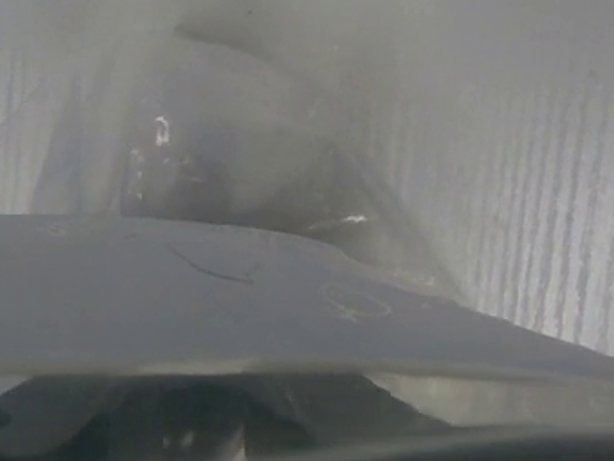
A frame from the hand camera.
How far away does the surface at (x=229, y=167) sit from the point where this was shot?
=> Approx. 0.20 m.
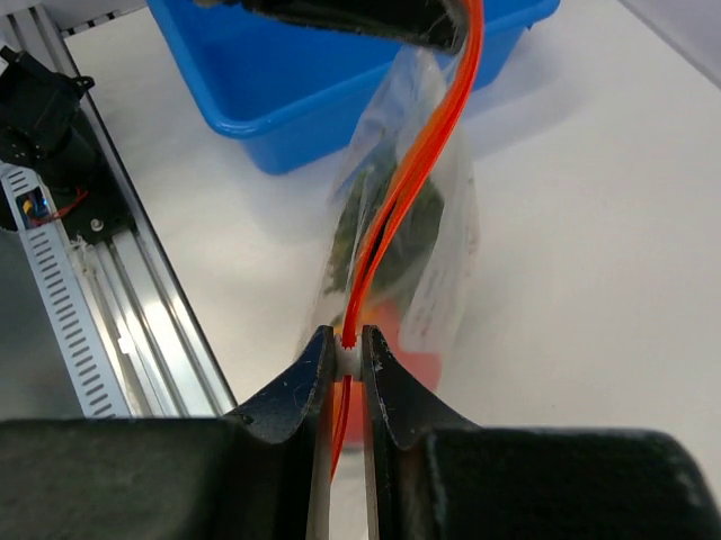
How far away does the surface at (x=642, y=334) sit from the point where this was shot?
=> Approx. 0.45 m.
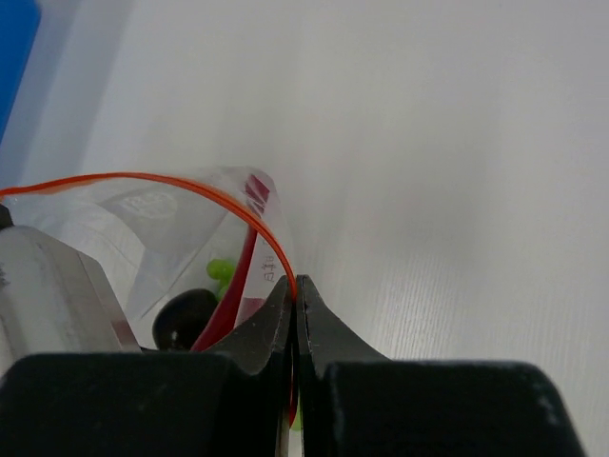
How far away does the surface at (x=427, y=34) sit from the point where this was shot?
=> Approx. 0.35 m.
